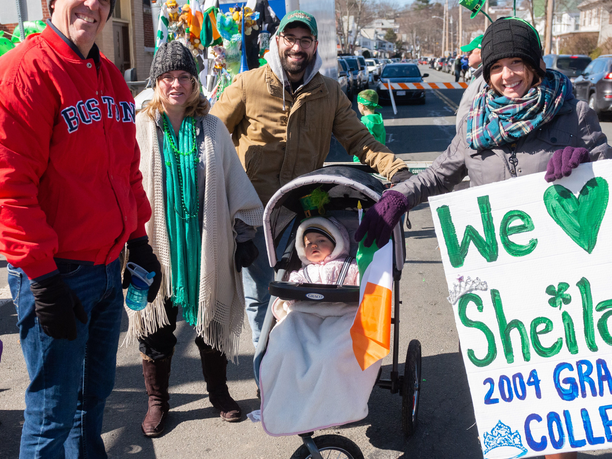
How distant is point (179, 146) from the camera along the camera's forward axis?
3.43m

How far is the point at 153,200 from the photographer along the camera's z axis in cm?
343

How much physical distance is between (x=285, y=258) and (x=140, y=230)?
790mm

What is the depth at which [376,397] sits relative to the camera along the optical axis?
13.3 feet

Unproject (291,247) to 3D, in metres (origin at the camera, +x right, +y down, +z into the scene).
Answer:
(-0.07, 0.09, 3.46)

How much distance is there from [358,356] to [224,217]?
3.58 ft

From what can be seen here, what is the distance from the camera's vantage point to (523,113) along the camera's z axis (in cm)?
274

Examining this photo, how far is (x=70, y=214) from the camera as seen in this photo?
2.36 metres

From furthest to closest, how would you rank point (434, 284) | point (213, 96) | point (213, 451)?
point (213, 96) > point (434, 284) > point (213, 451)

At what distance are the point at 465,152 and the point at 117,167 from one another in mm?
1487

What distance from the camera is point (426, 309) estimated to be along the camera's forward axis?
5.53m

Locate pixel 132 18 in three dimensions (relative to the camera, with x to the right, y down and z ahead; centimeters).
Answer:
(-496, -602, 1933)

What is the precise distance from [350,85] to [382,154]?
20.4 meters

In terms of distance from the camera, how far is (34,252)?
2.16 m

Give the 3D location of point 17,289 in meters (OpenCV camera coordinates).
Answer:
(-1.02, 0.21, 2.37)

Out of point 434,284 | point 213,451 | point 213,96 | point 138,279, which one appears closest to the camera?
point 138,279

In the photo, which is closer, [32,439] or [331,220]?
[32,439]

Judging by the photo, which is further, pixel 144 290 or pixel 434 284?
pixel 434 284

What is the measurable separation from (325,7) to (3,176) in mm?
11942

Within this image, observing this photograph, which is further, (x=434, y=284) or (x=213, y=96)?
(x=213, y=96)

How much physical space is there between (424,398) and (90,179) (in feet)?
8.27

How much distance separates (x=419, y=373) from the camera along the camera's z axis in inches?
146

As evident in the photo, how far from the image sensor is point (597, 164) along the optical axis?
2678mm
